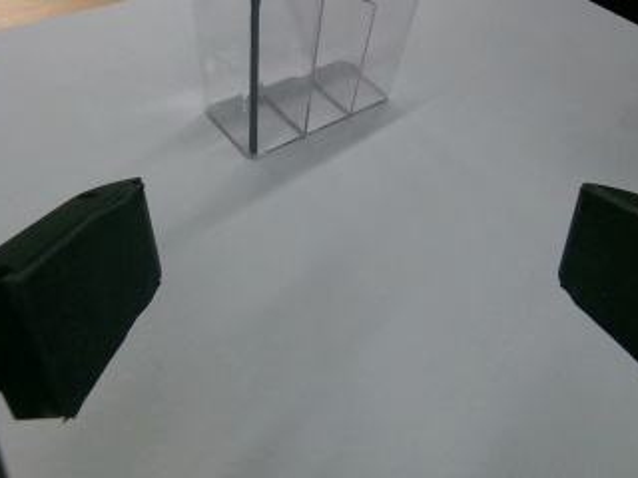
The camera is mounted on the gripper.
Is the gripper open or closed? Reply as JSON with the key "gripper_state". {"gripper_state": "open"}
The point at (50,196) is how far from the camera? Measure in centimetres. Digits only. 24
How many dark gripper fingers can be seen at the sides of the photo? There are two dark gripper fingers.
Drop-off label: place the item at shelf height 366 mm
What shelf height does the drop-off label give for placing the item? The label gives a shelf height of 366 mm.
how far apart the point at (174,74) and the point at (411,98)
Measure in centimetres. Digits only. 18
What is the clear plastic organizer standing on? A white tabletop
What's the spatial distance between the holder seen at (312,68) and the point at (637,162)? Measure in centimetres. Digits only. 26
